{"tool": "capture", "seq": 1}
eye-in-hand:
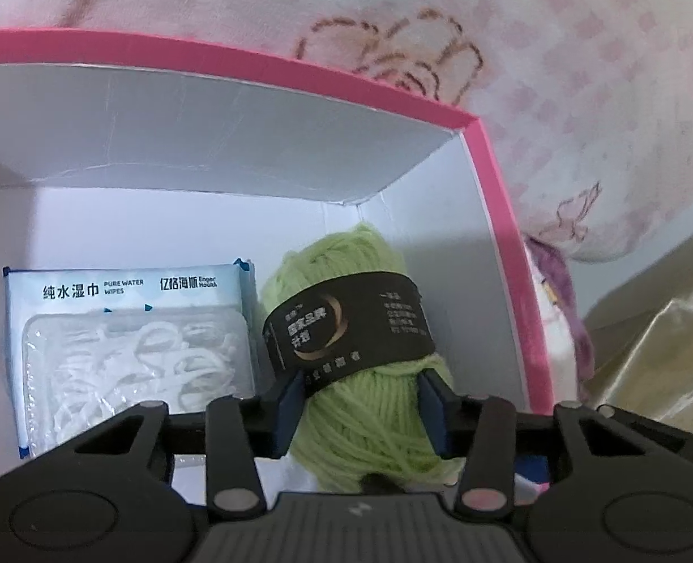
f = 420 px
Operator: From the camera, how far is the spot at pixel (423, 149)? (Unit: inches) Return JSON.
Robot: {"result_in": 8}
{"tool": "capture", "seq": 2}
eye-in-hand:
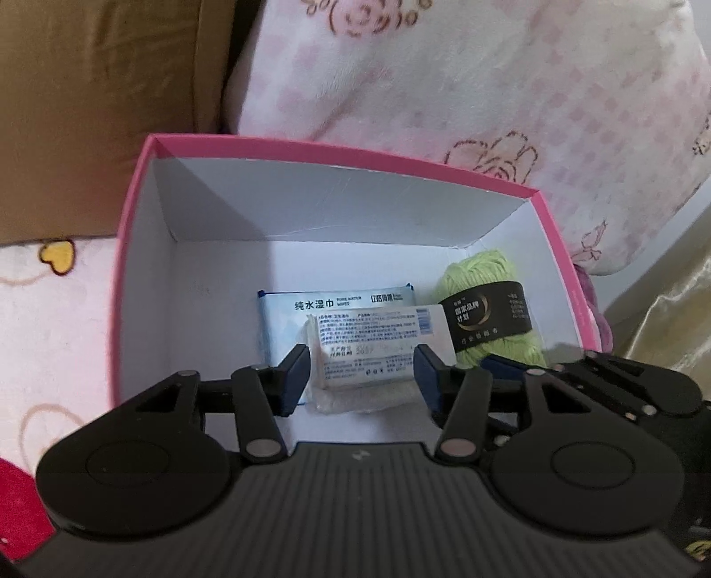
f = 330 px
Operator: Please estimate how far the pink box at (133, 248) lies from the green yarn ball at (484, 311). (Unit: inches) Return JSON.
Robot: {"result_in": 9}
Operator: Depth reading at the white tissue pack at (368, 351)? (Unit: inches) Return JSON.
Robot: {"result_in": 7}
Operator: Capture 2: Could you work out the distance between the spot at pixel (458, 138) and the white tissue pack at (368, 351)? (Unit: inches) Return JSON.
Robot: {"result_in": 6}
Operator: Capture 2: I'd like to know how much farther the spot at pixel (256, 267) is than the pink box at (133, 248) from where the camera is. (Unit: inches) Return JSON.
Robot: {"result_in": 5}
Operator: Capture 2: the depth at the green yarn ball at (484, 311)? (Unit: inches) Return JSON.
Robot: {"result_in": 9}
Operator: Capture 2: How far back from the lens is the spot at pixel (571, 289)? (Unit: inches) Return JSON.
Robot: {"result_in": 9}
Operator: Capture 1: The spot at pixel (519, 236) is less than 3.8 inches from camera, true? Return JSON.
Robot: {"result": false}
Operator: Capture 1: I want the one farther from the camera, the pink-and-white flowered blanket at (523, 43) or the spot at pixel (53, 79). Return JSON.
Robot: {"result": "pink-and-white flowered blanket at (523, 43)"}
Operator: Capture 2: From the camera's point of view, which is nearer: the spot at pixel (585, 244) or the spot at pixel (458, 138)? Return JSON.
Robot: {"result": "spot at pixel (458, 138)"}
